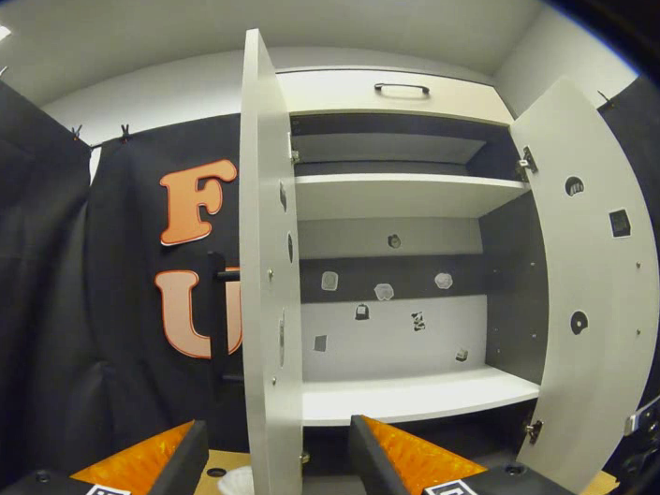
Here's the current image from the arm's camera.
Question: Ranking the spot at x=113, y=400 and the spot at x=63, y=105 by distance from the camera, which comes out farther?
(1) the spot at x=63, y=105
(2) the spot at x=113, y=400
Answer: (1)

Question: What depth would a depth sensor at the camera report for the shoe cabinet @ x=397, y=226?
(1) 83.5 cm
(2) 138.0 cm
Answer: (1)

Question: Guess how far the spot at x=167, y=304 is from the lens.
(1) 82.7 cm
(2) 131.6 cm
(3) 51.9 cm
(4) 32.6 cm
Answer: (1)

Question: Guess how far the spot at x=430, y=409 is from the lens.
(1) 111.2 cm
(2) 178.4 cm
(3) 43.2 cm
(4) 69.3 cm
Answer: (3)

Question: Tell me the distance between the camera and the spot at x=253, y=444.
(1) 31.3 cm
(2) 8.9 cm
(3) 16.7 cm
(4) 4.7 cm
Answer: (3)

